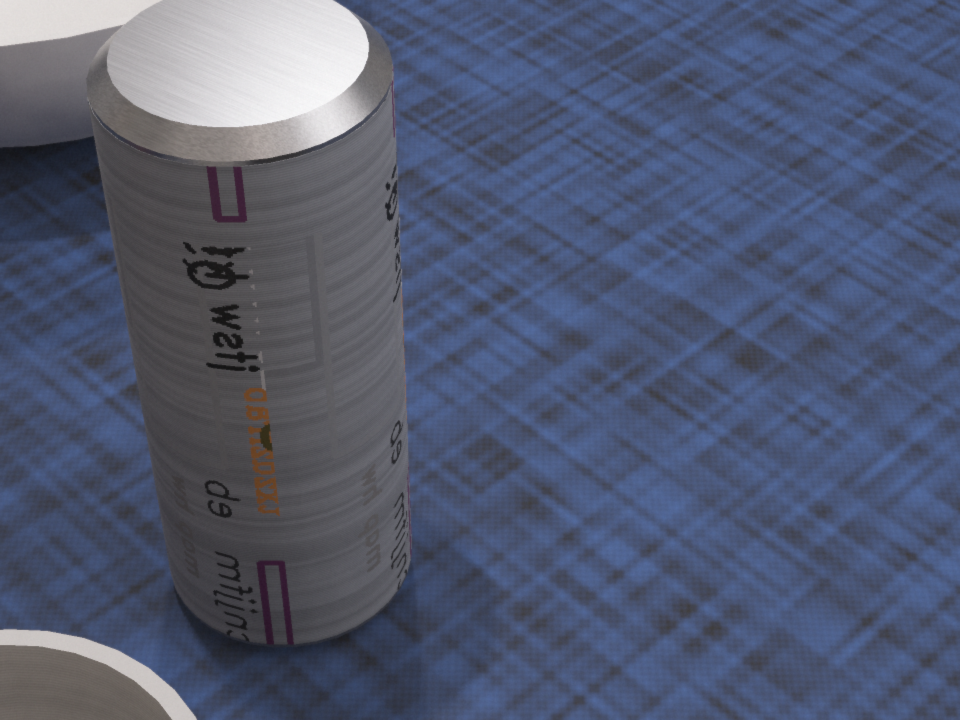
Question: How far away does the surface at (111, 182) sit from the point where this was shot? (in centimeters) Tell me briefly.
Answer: That's 31.6 centimeters.

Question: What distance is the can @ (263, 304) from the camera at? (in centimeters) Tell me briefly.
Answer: Its depth is about 32.0 centimeters.

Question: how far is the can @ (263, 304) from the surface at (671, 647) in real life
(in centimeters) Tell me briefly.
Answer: Around 12.6 centimeters.

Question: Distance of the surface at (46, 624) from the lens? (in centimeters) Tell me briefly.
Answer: That's 39.4 centimeters.

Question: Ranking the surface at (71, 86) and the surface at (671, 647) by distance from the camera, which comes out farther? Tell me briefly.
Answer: Farther: the surface at (71, 86)

